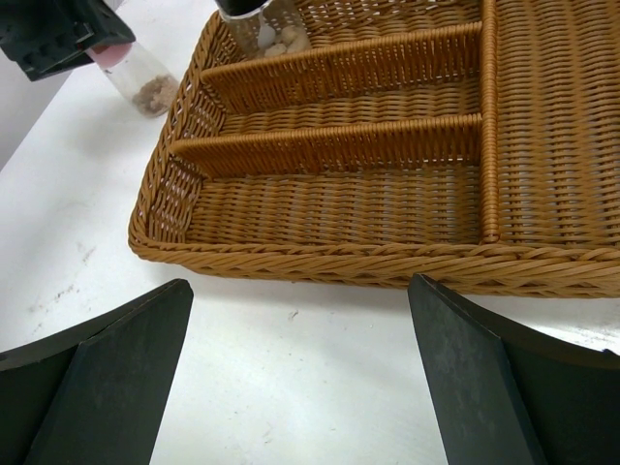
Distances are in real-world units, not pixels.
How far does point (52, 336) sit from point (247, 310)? 220mm.
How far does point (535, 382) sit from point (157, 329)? 101mm.
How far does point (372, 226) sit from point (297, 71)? 158mm.
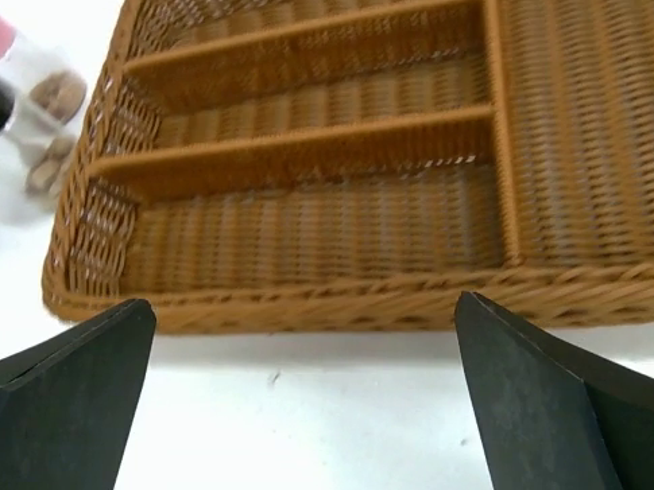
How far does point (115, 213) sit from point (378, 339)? 198mm.
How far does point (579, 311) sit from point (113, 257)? 282mm.
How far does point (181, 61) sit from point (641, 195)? 295mm.
